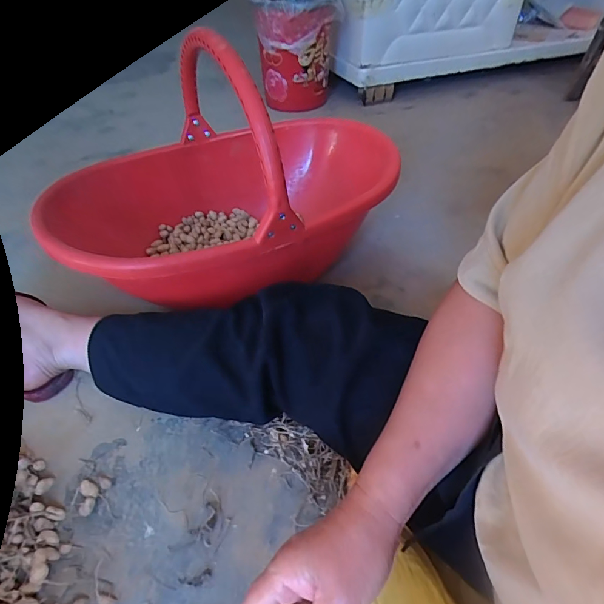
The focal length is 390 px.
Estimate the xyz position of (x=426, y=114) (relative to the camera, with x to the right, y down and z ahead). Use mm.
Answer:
(396, -595, 1252)

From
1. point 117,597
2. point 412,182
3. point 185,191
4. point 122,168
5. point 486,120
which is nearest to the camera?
point 117,597

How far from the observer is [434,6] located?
1.163 metres

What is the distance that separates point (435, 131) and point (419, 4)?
0.365m

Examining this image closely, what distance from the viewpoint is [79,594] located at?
0.369 metres

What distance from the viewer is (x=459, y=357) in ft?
0.975

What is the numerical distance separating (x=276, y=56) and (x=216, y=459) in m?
1.171

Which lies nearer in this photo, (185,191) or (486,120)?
(185,191)

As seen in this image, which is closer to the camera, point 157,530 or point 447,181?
point 157,530

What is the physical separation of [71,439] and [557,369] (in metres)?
0.515

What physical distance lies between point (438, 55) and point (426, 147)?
1.311 ft

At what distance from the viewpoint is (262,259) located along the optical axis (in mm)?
495

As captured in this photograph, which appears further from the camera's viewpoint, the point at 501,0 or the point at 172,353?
the point at 501,0

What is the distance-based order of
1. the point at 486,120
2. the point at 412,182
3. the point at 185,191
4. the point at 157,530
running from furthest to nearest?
the point at 486,120 → the point at 412,182 → the point at 185,191 → the point at 157,530

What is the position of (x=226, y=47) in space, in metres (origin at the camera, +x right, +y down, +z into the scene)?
(-0.083, -0.279, 0.432)

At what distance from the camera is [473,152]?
1053 mm

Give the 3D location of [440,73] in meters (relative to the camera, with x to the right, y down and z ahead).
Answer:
(0.465, -0.766, 1.321)

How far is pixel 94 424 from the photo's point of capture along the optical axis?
19.56 inches

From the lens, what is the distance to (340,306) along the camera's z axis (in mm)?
403

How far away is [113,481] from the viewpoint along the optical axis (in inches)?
17.48

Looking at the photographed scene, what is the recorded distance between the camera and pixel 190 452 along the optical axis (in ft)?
1.535

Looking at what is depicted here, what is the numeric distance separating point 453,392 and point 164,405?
0.317 metres

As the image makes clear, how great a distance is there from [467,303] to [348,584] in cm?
21.2
